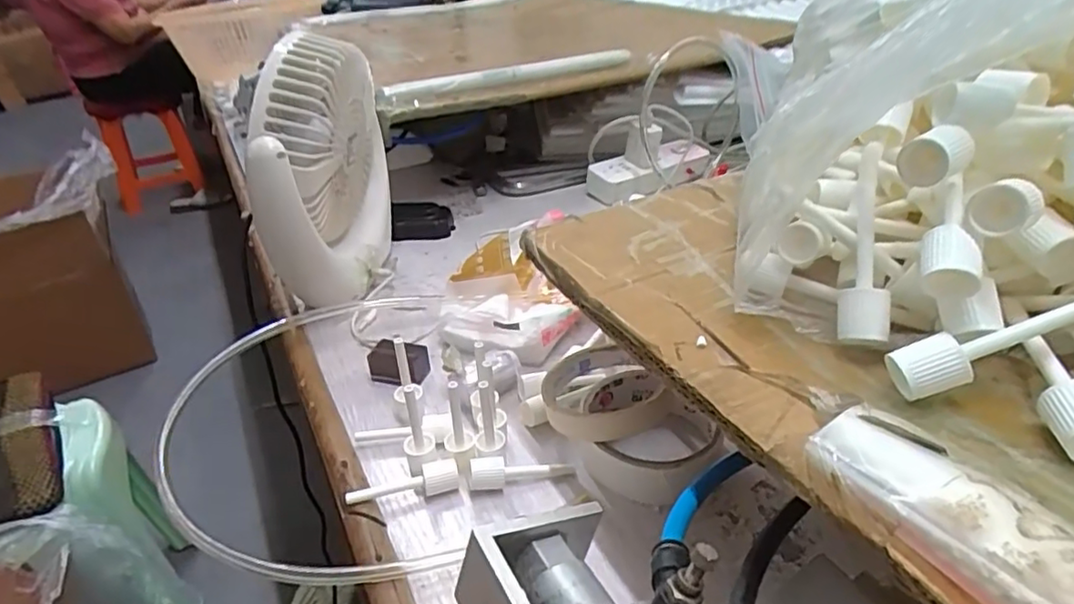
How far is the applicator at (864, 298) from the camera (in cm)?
25.0
